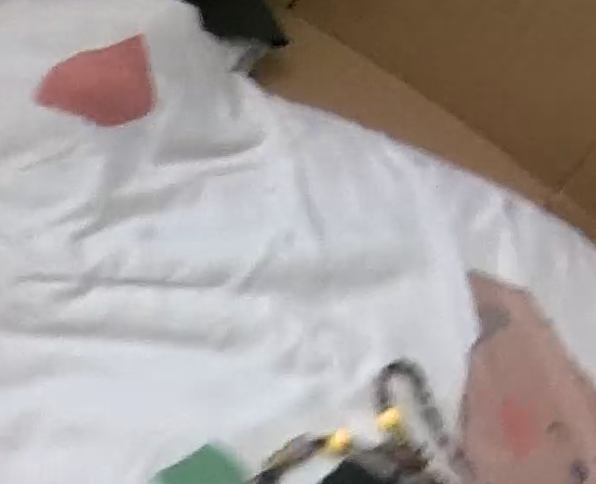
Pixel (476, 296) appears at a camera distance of 16.7 inches.
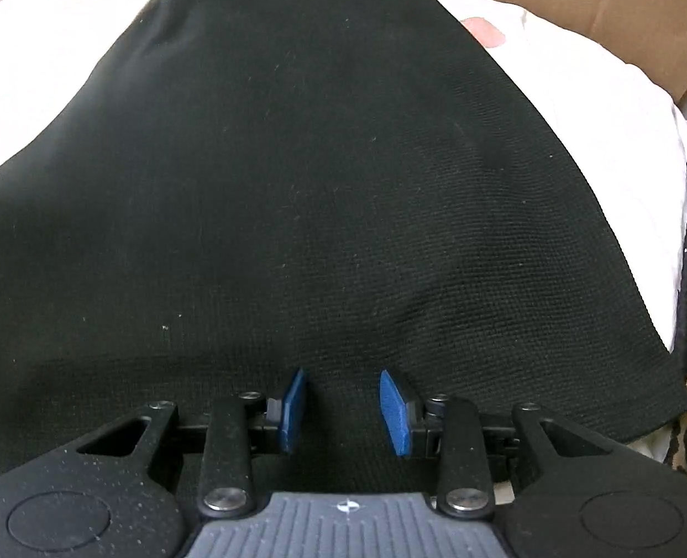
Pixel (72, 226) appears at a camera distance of 7.0 inches.
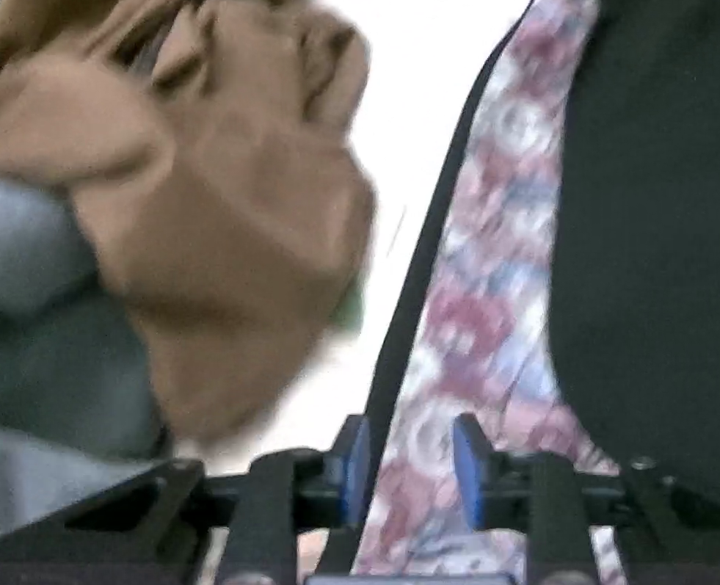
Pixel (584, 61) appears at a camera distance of 12.2 inches.
